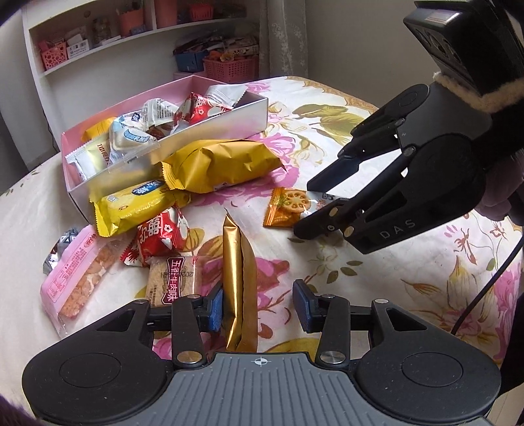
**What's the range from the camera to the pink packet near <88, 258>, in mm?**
155 millimeters

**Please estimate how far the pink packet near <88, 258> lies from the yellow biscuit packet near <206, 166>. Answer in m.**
0.123 meters

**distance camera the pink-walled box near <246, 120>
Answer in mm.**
275 millimeters

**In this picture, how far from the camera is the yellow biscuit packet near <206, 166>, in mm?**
195 millimeters

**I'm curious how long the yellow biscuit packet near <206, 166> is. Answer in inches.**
3.8 inches

